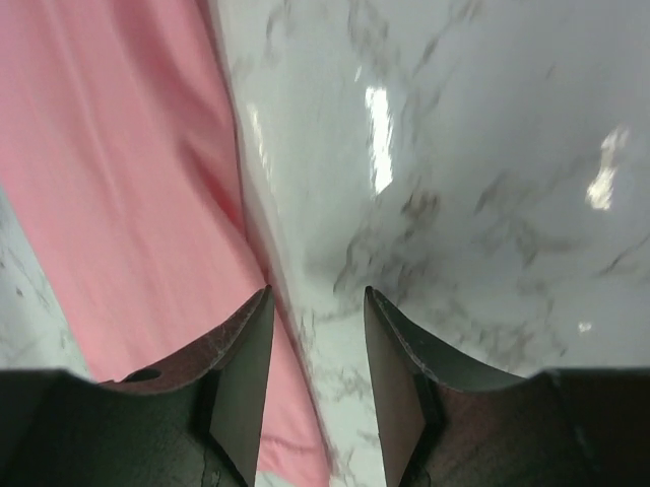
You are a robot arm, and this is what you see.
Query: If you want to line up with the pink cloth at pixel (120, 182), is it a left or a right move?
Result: left
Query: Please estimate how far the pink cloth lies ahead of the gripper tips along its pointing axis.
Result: 7.2 centimetres
